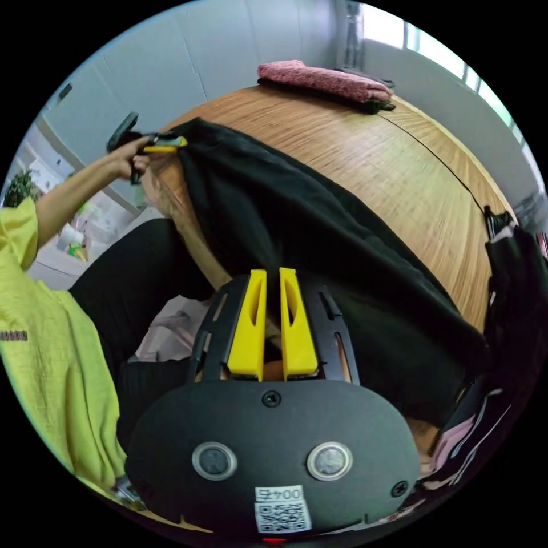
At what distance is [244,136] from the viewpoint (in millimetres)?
309

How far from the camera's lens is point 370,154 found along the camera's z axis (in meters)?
0.318

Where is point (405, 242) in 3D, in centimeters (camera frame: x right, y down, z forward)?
(27.0, -7.3, 25.7)

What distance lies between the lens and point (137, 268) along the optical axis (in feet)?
0.899

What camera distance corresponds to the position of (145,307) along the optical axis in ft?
0.969

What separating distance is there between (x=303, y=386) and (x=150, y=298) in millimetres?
399

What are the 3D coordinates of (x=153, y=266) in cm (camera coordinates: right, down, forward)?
(-27.8, -2.9, 30.8)

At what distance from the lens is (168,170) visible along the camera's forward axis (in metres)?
0.362

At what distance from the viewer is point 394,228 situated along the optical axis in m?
0.266

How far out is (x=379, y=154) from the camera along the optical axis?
31.8 centimetres

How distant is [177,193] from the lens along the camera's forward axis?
0.324 meters

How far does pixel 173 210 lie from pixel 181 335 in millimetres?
665

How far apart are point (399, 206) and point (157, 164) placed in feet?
2.466

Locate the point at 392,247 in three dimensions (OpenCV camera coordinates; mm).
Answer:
(193, -51, 215)

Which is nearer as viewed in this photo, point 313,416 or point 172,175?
point 313,416

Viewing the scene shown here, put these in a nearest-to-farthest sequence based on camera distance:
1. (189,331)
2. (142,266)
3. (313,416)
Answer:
(313,416), (142,266), (189,331)

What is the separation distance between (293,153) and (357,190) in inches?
7.39

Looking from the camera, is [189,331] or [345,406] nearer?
[345,406]

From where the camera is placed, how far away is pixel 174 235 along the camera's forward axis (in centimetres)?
34.9

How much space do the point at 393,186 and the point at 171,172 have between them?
60.9 cm

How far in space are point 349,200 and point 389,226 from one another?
0.369ft

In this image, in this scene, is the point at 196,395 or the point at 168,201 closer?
the point at 196,395

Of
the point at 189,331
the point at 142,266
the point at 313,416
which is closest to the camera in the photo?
the point at 313,416
